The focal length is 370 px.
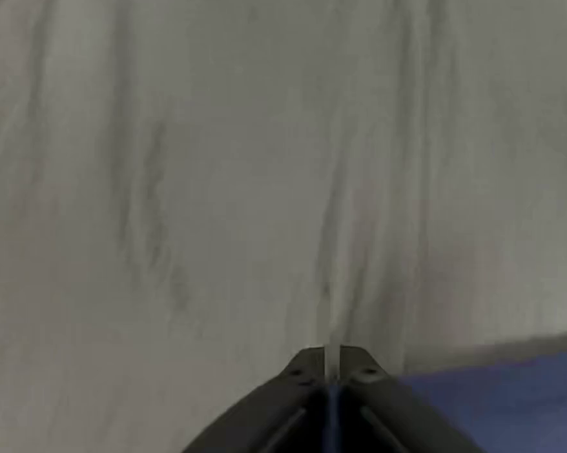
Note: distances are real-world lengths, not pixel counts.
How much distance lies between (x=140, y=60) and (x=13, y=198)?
0.323 ft

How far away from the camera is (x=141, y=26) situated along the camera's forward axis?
188mm

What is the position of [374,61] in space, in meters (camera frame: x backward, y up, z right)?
(-0.167, 0.082, 0.044)

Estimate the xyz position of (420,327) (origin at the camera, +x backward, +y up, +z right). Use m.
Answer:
(-0.126, -0.038, 0.049)

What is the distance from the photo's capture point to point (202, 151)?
155 millimetres

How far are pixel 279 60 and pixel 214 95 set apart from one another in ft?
0.120

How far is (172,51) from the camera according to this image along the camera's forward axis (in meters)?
0.178

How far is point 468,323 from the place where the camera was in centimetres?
12.4

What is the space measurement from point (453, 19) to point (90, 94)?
21.0 cm

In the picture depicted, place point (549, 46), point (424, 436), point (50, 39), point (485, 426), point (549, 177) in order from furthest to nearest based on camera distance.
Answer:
1. point (50, 39)
2. point (549, 46)
3. point (549, 177)
4. point (485, 426)
5. point (424, 436)

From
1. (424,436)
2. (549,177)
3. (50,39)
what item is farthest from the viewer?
(50,39)

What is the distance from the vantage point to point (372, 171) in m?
0.147

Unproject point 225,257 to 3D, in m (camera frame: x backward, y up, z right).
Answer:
(-0.140, -0.012, -0.022)

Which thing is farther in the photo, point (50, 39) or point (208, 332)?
point (50, 39)

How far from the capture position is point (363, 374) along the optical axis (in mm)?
90

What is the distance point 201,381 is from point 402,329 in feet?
0.246

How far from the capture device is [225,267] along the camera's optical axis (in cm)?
13.8

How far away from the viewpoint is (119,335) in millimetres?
132

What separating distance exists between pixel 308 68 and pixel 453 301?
0.125m

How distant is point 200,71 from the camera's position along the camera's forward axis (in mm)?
171

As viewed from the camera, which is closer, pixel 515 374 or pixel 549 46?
pixel 515 374

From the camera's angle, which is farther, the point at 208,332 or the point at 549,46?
the point at 549,46

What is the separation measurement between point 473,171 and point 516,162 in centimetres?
2.4
